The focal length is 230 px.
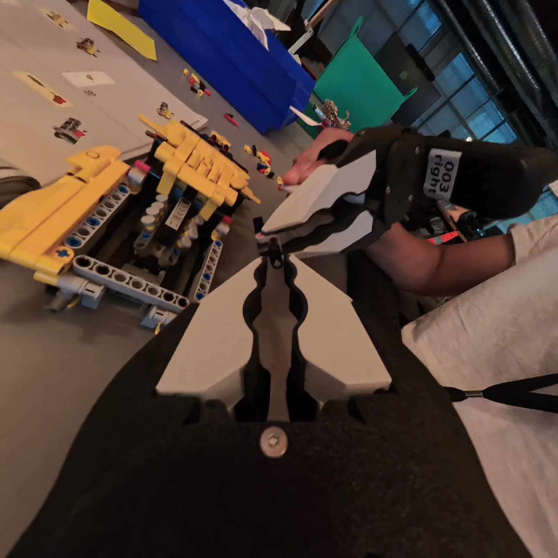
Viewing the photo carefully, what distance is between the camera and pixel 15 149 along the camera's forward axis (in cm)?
15.1

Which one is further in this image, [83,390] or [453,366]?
[453,366]

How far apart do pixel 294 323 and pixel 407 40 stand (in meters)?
7.230

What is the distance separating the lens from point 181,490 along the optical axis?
1.69 inches

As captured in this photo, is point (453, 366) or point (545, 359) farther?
point (453, 366)

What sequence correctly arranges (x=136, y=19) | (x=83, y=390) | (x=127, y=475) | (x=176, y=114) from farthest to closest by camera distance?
(x=136, y=19) → (x=176, y=114) → (x=83, y=390) → (x=127, y=475)

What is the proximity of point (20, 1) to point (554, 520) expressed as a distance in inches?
25.67

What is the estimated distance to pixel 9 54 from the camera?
0.616ft

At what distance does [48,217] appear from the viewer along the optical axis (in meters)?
0.105

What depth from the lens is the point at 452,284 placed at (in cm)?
37.8

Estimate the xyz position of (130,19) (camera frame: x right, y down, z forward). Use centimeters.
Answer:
(-22.6, -39.6, 35.6)

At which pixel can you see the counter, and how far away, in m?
(45, 377), 0.112 m

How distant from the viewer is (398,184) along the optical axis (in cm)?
19.8

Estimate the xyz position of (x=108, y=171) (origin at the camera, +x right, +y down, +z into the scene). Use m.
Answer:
(-0.100, -0.063, 0.137)

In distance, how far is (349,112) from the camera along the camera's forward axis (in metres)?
1.179

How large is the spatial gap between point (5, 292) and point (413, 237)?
44.3 cm

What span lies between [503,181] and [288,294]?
18.9 centimetres

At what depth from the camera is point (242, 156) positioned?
0.354 m
